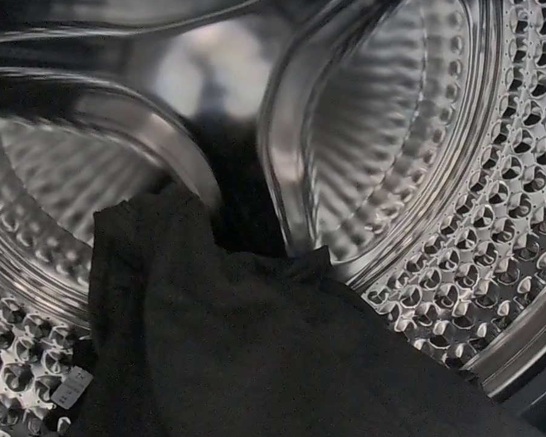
**What's the depth to the surface at (234, 148)? [centimetres] Round it.**
24 centimeters

**What distance is the drum at (409, 109) from the camera at? [centimetres] Round it.**
30 centimeters

**Is the surface at (543, 184) or the surface at (460, 204) the nearer one?**
the surface at (543, 184)

